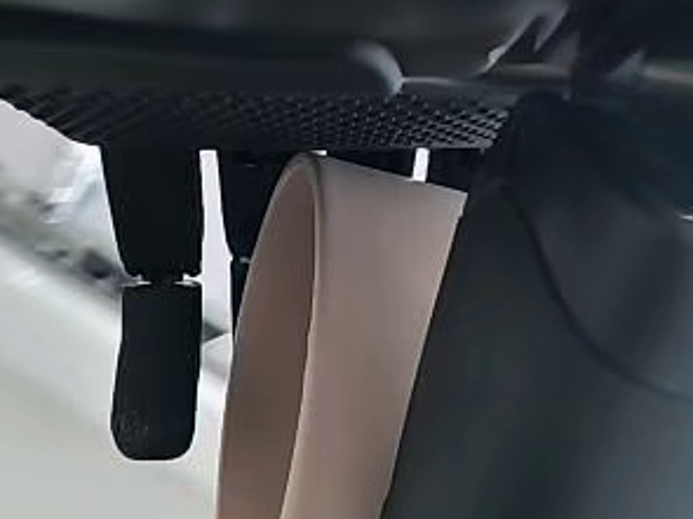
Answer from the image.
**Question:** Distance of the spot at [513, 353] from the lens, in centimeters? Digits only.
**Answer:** 6.5

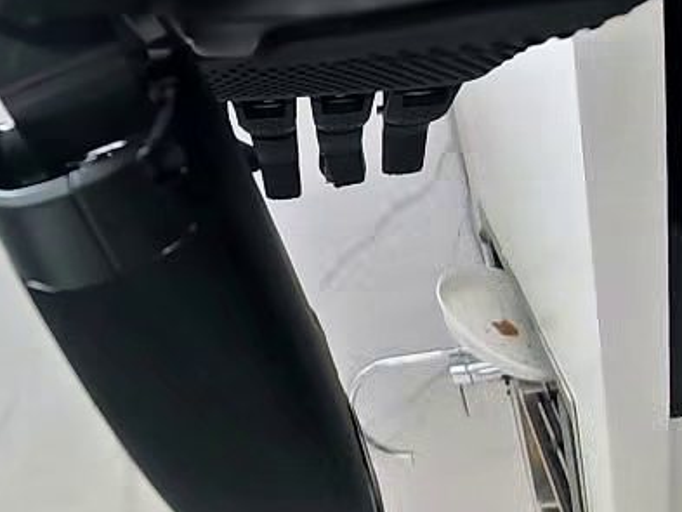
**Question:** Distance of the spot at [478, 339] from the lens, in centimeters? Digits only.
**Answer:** 59.9

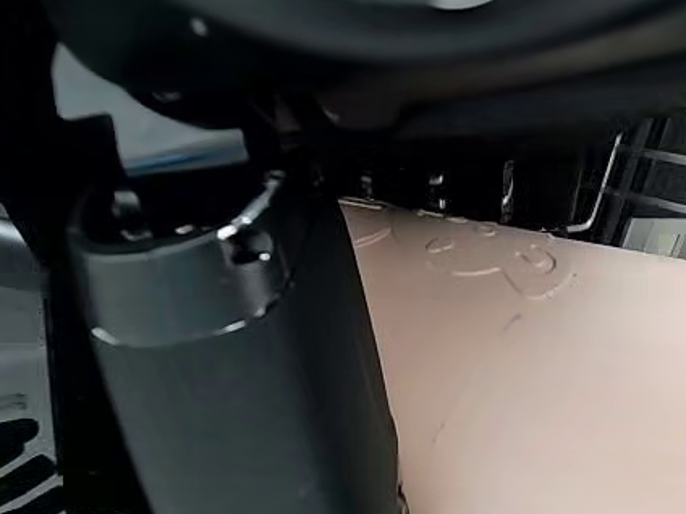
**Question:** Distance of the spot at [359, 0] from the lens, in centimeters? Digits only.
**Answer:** 4.9

